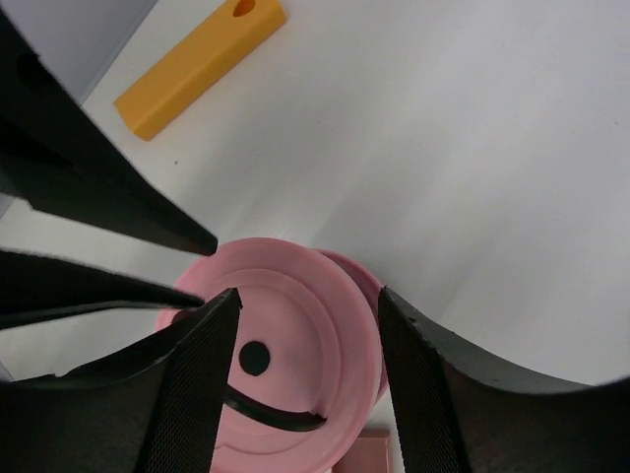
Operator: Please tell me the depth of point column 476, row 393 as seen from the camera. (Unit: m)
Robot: approx. 0.061 m
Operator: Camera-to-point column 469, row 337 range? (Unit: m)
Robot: approx. 0.303 m
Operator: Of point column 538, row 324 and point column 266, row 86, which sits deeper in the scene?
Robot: point column 266, row 86
